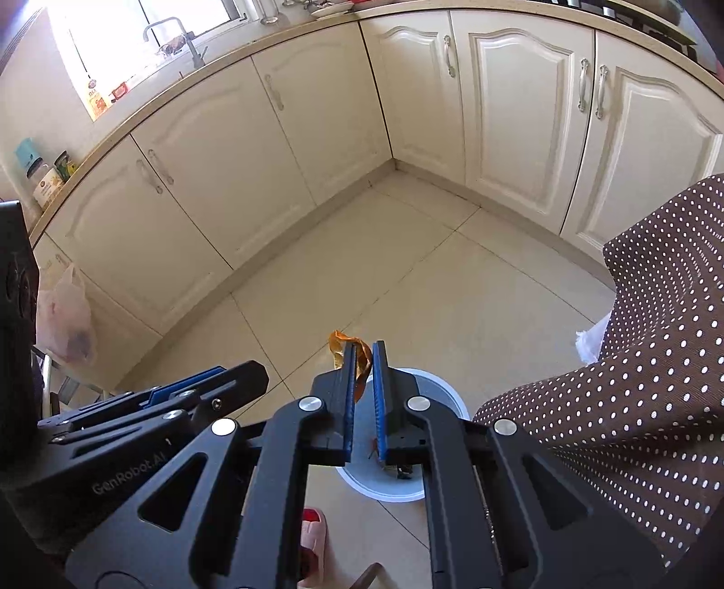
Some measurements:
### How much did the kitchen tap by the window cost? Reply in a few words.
Can't tell from the photo.

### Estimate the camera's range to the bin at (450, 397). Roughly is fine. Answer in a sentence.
It's 0.44 m away.

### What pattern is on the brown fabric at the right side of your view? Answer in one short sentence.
The brown fabric has a pattern of small white dots.

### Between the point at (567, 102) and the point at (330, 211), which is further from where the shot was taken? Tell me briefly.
The point at (330, 211).

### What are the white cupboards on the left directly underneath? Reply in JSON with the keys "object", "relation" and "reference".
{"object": "white cupboards", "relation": "under", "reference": "countertop"}

